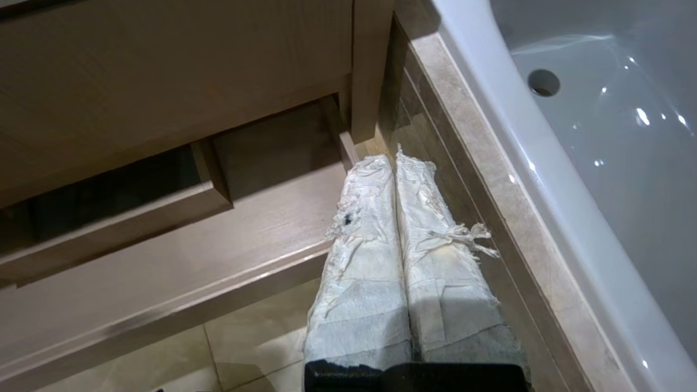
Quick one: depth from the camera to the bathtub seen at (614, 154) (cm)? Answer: about 92.8 cm
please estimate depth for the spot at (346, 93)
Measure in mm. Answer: about 756 mm
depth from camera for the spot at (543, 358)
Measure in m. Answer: about 0.535 m
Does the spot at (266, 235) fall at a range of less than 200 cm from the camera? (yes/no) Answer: yes
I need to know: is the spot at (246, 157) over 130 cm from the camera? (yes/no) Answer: no
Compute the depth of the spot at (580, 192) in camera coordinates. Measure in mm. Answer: about 493 mm
